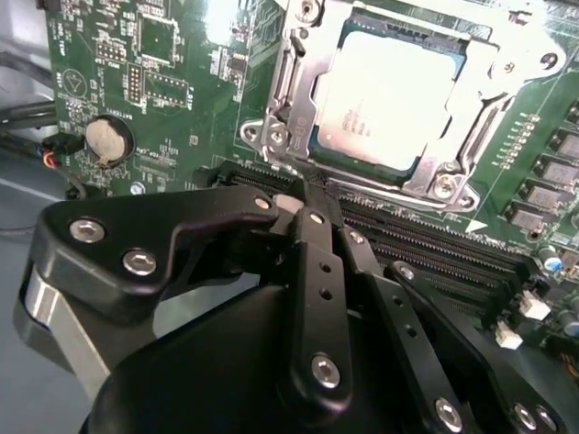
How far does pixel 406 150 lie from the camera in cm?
13.7

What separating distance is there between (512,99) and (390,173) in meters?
0.048

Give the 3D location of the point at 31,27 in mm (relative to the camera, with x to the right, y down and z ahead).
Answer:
(-121, -89, 168)

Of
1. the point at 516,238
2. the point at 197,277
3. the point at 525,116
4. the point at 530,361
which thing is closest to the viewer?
the point at 197,277

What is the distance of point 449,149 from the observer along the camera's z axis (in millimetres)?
134

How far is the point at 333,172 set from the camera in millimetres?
150

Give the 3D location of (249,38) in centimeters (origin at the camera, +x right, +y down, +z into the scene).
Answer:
(-1.5, -6.8, 13.6)

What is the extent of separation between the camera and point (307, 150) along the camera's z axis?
0.147 m

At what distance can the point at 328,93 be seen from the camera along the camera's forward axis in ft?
0.436

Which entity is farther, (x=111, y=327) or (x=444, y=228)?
(x=444, y=228)

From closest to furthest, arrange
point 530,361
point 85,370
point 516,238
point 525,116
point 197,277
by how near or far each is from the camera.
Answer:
point 85,370 < point 197,277 < point 525,116 < point 516,238 < point 530,361

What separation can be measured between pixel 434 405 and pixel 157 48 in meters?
0.153

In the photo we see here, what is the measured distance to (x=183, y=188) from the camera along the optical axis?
0.178 metres

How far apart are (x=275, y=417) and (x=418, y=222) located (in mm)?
119

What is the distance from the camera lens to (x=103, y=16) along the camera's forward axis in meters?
0.144

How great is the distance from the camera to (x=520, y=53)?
11.8cm

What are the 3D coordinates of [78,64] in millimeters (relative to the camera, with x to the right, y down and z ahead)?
(-92, -67, 157)

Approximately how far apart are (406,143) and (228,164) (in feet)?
0.246

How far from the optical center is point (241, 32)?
136mm

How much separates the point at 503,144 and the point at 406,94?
4.3cm

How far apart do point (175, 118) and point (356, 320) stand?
0.118 m

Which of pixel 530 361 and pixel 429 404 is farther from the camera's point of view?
pixel 530 361

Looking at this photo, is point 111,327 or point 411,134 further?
point 411,134
